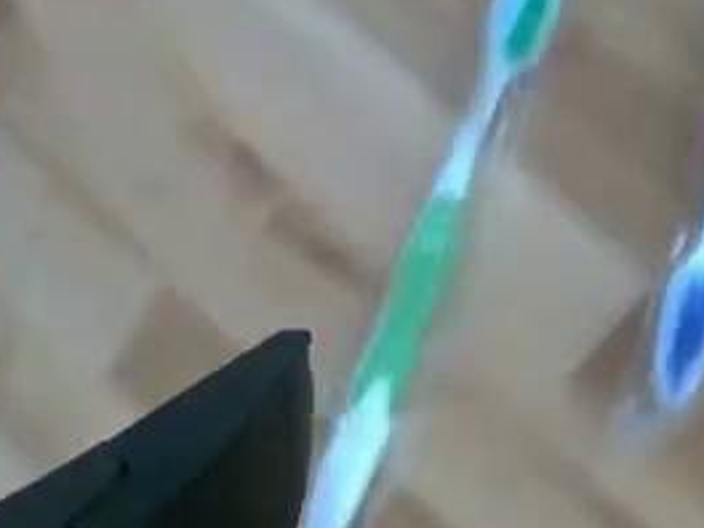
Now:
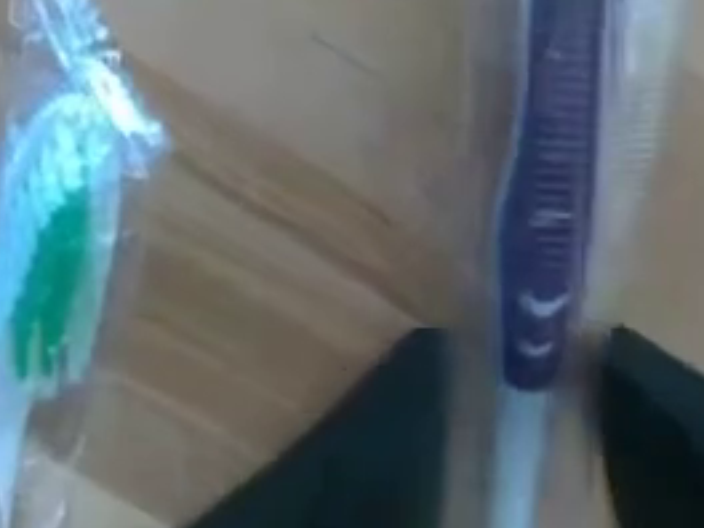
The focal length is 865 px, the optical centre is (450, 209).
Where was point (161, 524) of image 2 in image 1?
[569, 180]
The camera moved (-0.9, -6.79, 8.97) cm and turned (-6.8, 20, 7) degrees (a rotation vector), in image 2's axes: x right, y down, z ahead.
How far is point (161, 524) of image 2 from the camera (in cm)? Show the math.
Match in image 1: (569, 180)
Lens distortion: small
Corrected for the turn = (569, 180) rotated by (6.8, -20, -7) degrees = (252, 79)
Shift in y = 79 - 524 = -445 px
Pixels from centre = 79 - 209 = -130 px
Depth = (focal length * move down - pixels from centre * move ahead) / shift = (865 * (-6.79) - (-130) * 8.97) / (-445) = (-5873.35 - (-1166.1)) / (-445) = -4707.25 / (-445) = 10.6 cm
